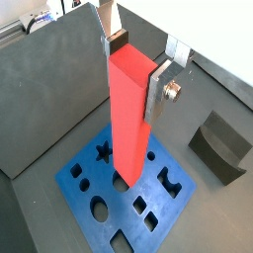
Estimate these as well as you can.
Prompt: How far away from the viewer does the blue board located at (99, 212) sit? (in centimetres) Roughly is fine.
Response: Looks like 36 centimetres.

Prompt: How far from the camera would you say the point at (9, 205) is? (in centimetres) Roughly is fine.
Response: 34 centimetres, roughly.

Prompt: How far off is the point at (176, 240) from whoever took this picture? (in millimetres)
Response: 343 millimetres.

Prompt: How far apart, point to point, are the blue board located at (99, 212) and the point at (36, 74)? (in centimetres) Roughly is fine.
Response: Somewhere around 30 centimetres.

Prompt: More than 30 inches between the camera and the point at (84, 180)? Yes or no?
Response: no

